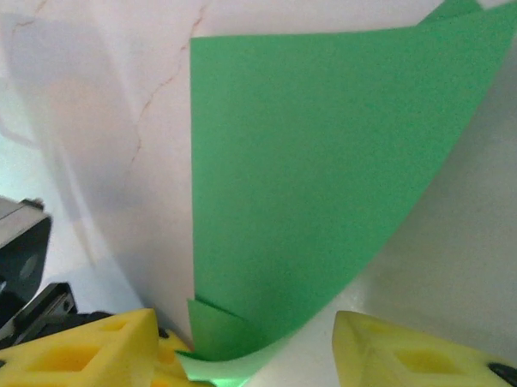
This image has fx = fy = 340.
> How far sideways must you move the gripper to be aligned with the paper located at (325,132)?
right: 2.2 centimeters
> The paper located at (325,132): how far in front of the fingers, along the direction the hand points?
2.5 centimeters
> wrist view, how much up or down to line the jaws with the paper located at (325,132)?
up: 4.8 centimeters
